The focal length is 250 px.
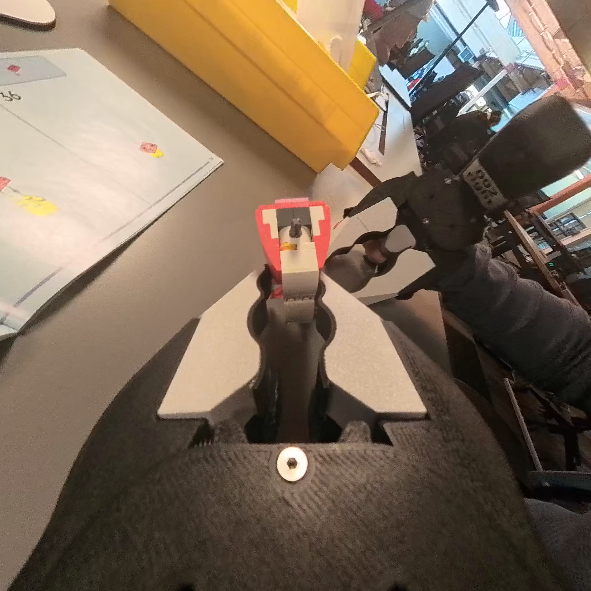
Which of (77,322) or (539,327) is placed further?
(539,327)

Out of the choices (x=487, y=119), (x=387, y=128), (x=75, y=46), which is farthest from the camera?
(x=487, y=119)

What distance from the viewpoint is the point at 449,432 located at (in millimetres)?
60

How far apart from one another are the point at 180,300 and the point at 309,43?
10.33 inches

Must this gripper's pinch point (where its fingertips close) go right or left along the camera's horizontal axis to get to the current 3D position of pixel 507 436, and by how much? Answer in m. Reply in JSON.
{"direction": "right", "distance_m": 0.392}

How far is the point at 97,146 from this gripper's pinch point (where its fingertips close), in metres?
0.151

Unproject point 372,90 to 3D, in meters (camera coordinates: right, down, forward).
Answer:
(0.269, -0.713, 0.862)

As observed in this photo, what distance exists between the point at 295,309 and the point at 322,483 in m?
0.086

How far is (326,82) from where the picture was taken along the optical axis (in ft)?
0.823

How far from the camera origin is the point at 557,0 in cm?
365.6

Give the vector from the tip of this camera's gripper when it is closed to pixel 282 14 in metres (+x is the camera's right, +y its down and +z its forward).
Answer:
(-0.012, -0.231, 0.066)

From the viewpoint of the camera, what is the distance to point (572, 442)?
6.302ft

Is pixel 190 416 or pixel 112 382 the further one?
pixel 112 382

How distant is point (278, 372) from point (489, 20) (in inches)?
271.82

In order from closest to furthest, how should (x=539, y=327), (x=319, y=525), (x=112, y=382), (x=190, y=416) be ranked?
(x=319, y=525) → (x=190, y=416) → (x=112, y=382) → (x=539, y=327)

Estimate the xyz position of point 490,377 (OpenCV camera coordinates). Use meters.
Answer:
(1.606, 0.678, 2.042)

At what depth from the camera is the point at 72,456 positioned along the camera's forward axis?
9.3 centimetres

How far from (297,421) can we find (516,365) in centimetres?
33.6

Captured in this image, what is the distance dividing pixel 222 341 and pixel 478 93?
7058 mm

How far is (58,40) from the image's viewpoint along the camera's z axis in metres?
0.184

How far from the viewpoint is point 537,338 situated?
294 millimetres

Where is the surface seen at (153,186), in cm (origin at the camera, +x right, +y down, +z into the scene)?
(-9.8, -7.5, 17.1)

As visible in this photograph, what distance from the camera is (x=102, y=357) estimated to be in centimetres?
11.2

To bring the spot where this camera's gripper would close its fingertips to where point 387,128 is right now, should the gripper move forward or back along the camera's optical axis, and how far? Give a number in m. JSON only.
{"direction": "forward", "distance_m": 0.605}

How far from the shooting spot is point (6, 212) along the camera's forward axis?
112mm

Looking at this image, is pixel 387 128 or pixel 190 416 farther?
pixel 387 128

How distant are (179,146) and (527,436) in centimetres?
259.9
